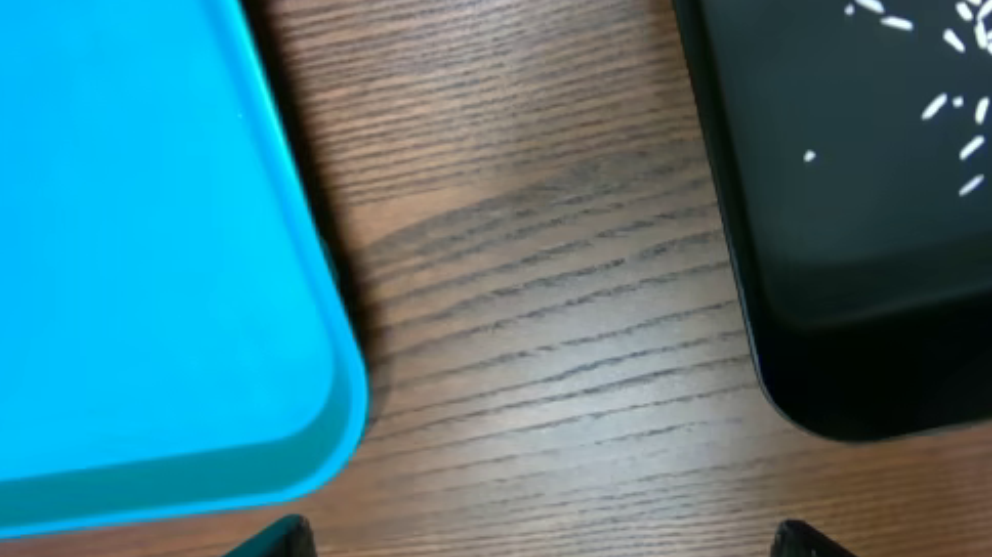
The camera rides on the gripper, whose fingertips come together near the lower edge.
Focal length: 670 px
i need the depth for the black tray at <917, 336>
[cm] Answer in a sentence.

From where the picture was taken, the black tray at <917, 336> is about 17.3cm away.

For alignment with the black tray at <917, 336>, would you move the gripper left or right? Answer in a sentence.

To line up with the black tray at <917, 336>, the gripper must shift right.

